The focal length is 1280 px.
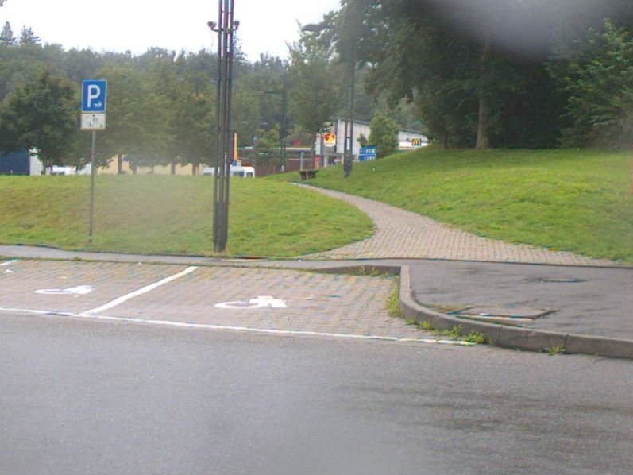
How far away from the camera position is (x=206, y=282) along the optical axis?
18193 mm

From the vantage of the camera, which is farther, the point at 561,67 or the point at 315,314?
the point at 561,67

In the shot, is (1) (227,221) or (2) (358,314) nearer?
(2) (358,314)

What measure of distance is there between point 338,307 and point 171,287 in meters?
3.31

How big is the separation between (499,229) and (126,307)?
35.9 ft

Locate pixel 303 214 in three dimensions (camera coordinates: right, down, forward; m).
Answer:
(-0.25, -0.46, 26.51)

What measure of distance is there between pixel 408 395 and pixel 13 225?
21688mm

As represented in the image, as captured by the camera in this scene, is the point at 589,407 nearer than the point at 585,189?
Yes

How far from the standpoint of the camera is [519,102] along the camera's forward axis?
50.5 meters

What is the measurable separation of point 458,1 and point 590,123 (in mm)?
6242

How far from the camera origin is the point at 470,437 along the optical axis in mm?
7544

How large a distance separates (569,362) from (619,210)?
18.5 meters

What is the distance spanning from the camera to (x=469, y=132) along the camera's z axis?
50.3m

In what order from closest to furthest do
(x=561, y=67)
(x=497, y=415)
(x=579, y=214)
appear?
(x=497, y=415), (x=579, y=214), (x=561, y=67)

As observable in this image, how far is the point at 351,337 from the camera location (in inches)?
487

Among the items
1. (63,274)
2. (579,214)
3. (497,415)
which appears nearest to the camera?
(497,415)

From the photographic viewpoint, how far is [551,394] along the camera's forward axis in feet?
29.4

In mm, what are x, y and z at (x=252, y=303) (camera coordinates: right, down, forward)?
(-772, 758, 15714)

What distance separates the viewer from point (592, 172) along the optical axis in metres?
33.4

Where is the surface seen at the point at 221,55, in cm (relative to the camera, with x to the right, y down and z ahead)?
(-171, -313, 2309)

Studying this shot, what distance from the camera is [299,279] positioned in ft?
61.8

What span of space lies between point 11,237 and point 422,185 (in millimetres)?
13062

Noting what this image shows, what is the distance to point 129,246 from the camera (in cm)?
2449
